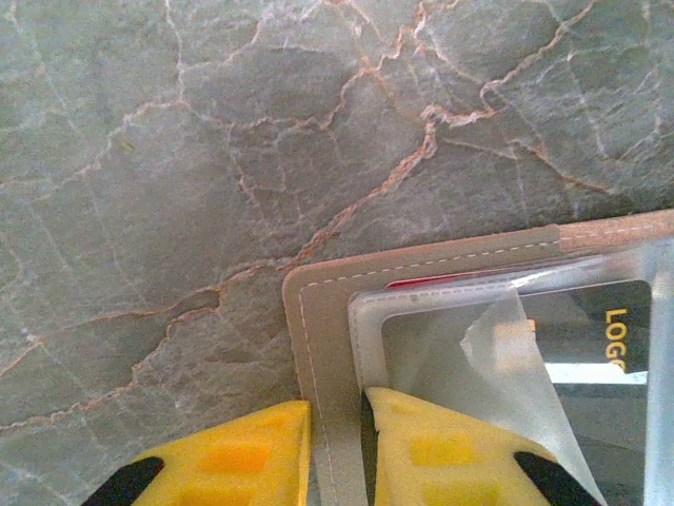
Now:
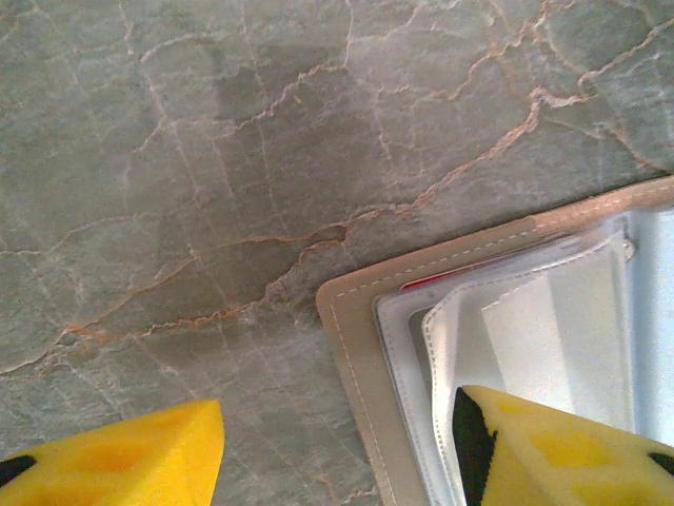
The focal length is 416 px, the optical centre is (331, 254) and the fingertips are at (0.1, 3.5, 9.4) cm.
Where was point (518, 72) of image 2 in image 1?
[402, 88]
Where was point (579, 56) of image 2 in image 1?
[476, 63]
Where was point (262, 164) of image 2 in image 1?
[98, 228]
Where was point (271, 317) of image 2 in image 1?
[144, 403]
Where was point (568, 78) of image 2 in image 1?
[465, 91]
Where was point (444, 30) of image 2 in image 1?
[301, 46]
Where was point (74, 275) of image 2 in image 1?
out of view
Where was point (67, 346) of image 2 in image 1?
out of view
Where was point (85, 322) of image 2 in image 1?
out of view
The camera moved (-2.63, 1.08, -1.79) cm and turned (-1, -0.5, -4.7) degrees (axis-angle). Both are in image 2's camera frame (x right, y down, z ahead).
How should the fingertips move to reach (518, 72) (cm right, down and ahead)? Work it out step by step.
Same point in image 1: (402, 88)
Lens distortion: small
With the camera's turn undone = (402, 88) rotated by (1, 0.5, 4.7) degrees = (420, 86)
Parallax in x = 420 - 518 = -98 px
Pixels from centre = 420 - 331 = 89 px
Depth = (focal length × move right - pixels from centre × move ahead) / parallax = (416 × (-2.63) - 89 × (-1.79)) / (-98) = (-1094.08 - (-159.31)) / (-98) = -934.77 / (-98) = 9.5 cm
Right of the camera = (x - centre x) × depth / focal length = (518 - 331) × 9.5 / 416 = 4.3 cm
Down from the camera = (y - centre y) × depth / focal length = (72 - 254) × 9.5 / 416 = -4.2 cm
From the fingertips = (right, down, depth) - fingertips = (4.3, -4.2, 9.5) - (0.1, 3.5, 9.4) = (4.2, -7.7, 0.1) cm
Between the fingers? no
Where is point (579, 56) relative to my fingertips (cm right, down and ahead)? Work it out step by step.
Same point in image 1: (476, 63)
Lens distortion: small
With the camera's turn undone = (476, 63) rotated by (1, 0.5, 4.7) degrees = (497, 66)
Parallax in x = 497 - 579 = -82 px
Pixels from centre = 497 - 331 = 166 px
Depth = (focal length × move right - pixels from centre × move ahead) / parallax = (416 × (-2.63) - 166 × (-1.79)) / (-82) = (-1094.08 - (-297.14)) / (-82) = -796.94 / (-82) = 9.7 cm
Right of the camera = (x - centre x) × depth / focal length = (579 - 331) × 9.7 / 416 = 5.8 cm
Down from the camera = (y - centre y) × depth / focal length = (56 - 254) × 9.7 / 416 = -4.6 cm
From the fingertips = (right, down, depth) - fingertips = (5.8, -4.6, 9.7) - (0.1, 3.5, 9.4) = (5.7, -8.1, 0.3) cm
Between the fingers? no
